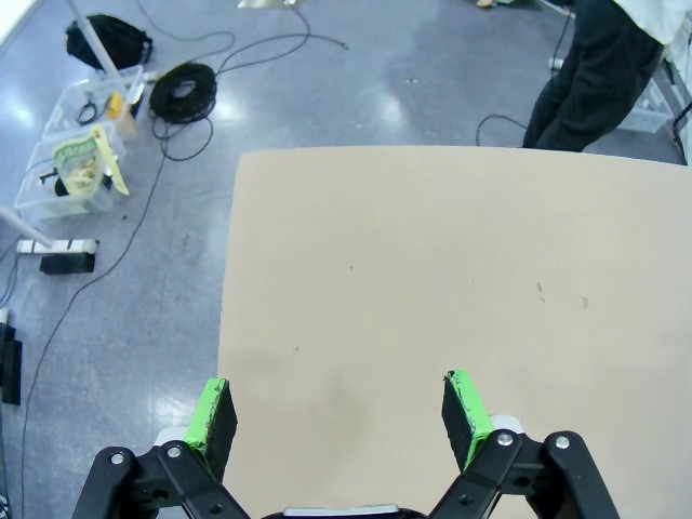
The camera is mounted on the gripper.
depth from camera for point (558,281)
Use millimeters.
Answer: Approximately 370 millimeters.
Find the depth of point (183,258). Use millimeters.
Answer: Approximately 1430 millimeters.
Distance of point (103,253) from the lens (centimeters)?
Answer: Approximately 146.6 centimeters.
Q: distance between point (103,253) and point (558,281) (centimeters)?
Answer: Approximately 167.2 centimeters.
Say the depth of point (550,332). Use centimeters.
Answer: Approximately 35.3 centimeters.
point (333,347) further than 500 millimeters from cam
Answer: No.
